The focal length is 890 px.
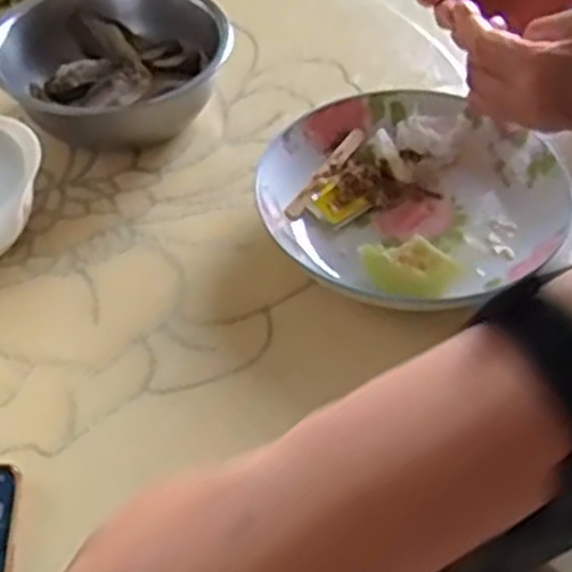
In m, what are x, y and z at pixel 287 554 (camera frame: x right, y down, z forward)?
(0.001, 0.069, 0.230)

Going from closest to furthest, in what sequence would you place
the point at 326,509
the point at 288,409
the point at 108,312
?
the point at 326,509, the point at 288,409, the point at 108,312

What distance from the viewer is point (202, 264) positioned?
1.829 ft

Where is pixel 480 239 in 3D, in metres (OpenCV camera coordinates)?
(0.123, -0.029, 0.551)

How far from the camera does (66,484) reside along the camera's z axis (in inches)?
18.07

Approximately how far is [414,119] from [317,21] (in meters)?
0.182

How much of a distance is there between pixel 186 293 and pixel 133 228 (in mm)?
69

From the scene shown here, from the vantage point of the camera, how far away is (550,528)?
25.3 centimetres

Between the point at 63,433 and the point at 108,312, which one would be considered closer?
the point at 63,433

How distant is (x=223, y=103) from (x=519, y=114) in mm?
248

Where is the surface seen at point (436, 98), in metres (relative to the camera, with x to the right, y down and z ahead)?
(0.103, -0.127, 0.595)

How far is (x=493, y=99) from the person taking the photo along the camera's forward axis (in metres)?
0.499

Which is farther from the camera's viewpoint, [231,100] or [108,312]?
[231,100]

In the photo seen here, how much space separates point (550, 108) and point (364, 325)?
0.522 feet

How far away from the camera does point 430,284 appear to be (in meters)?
0.512

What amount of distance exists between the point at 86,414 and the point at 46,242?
0.451ft

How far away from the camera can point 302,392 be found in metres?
0.482

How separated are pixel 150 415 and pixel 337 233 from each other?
16.3 centimetres

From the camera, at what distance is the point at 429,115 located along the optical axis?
0.590 m

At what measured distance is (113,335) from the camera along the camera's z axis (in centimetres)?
52.2

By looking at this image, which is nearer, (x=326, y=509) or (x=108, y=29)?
(x=326, y=509)

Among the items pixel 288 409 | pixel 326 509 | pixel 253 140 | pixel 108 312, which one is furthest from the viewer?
pixel 253 140

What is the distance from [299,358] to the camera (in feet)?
1.651
